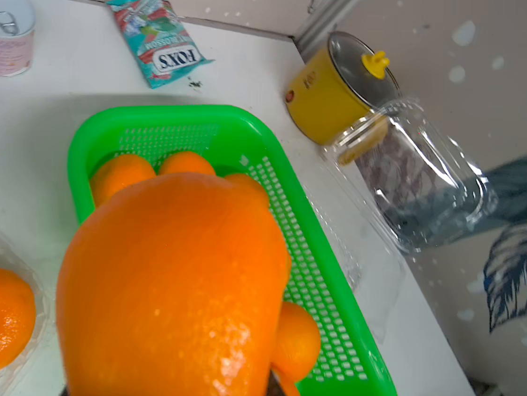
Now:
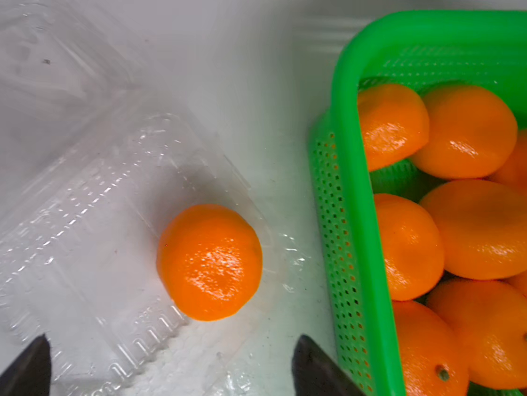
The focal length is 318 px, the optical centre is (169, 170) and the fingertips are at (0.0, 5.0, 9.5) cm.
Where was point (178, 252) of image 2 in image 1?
out of view
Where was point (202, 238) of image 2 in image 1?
out of view
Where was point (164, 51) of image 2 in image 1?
out of view
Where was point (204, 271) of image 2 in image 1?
out of view
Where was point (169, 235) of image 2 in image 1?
out of view
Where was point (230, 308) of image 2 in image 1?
[6, 357]
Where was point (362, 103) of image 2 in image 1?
[102, 170]
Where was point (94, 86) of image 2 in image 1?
out of view
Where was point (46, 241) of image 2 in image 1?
out of view
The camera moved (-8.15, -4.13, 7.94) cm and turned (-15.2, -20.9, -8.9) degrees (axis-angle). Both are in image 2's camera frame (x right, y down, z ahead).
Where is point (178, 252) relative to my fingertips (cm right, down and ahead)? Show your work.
Match in image 1: out of view, so can't triangulate
Depth by eye ≈ 20.5 cm
Right of the camera ≈ 0.5 cm
Down from the camera ≈ 4.9 cm
From the fingertips = (right, down, depth) − fingertips = (0.5, 4.9, 20.5) − (0.0, 5.0, 9.5) = (0.5, -0.1, 11.0) cm
Between the fingers? no
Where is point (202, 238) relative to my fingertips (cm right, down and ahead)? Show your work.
Match in image 1: out of view, so can't triangulate
Depth by eye ≈ 20.8 cm
Right of the camera ≈ 2.1 cm
Down from the camera ≈ 4.1 cm
From the fingertips = (right, down, depth) − fingertips = (2.1, 4.1, 20.8) − (0.0, 5.0, 9.5) = (2.1, -0.9, 11.3) cm
Between the fingers? no
